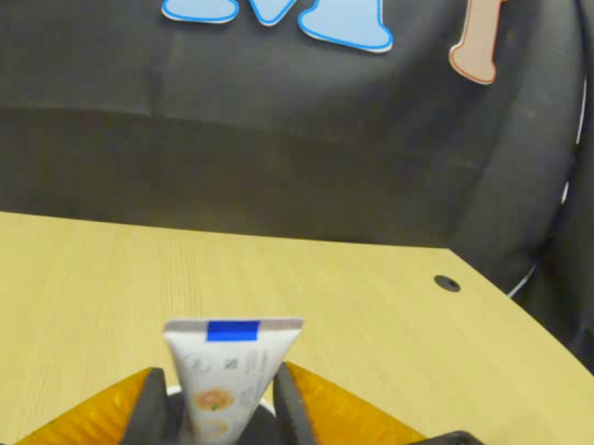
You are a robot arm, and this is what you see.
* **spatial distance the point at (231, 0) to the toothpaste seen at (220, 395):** 62.4cm
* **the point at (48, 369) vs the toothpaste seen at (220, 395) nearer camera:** the toothpaste seen at (220, 395)
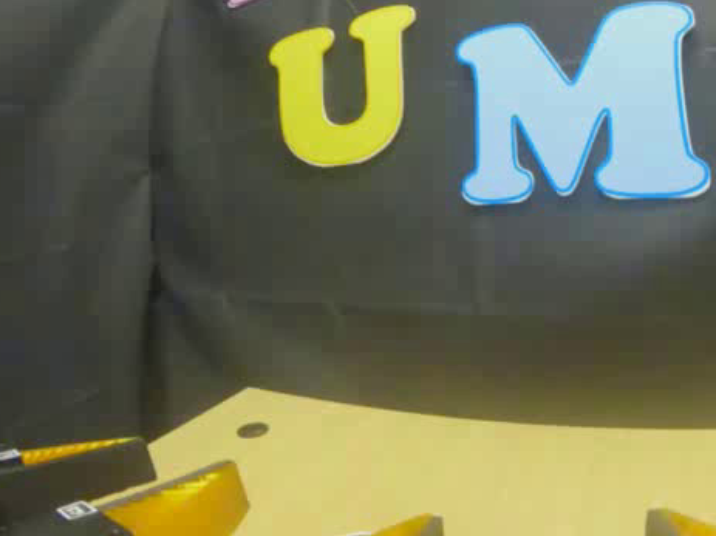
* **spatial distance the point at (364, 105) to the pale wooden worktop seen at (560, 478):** 72.6cm
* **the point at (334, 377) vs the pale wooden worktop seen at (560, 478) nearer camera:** the pale wooden worktop seen at (560, 478)
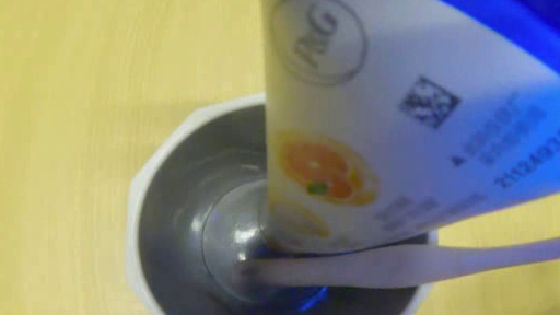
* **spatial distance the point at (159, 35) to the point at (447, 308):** 36.4cm
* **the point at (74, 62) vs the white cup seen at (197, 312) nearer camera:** the white cup seen at (197, 312)
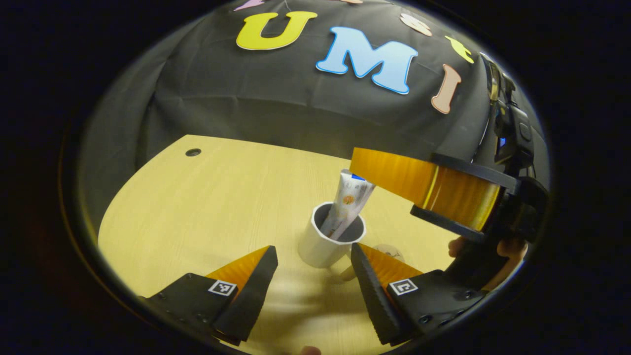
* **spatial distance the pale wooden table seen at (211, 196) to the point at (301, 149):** 45.2cm
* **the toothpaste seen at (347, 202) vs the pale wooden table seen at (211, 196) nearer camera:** the toothpaste
